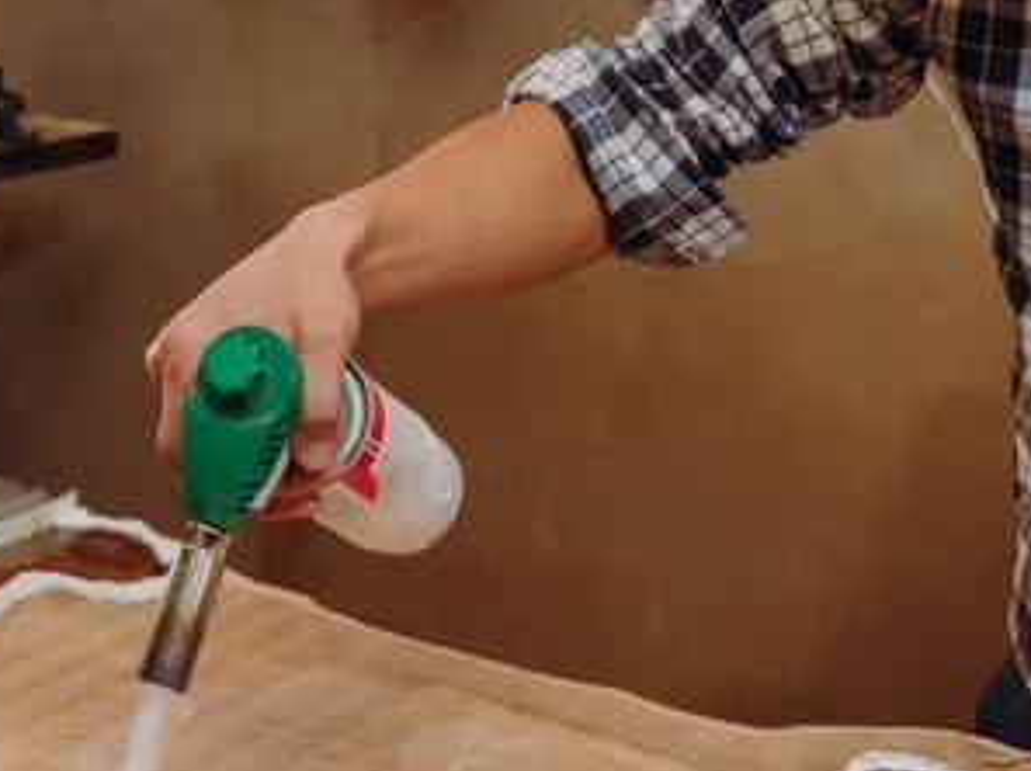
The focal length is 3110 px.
* **camera range to the white container seen at (390, 474):** 1.4 metres
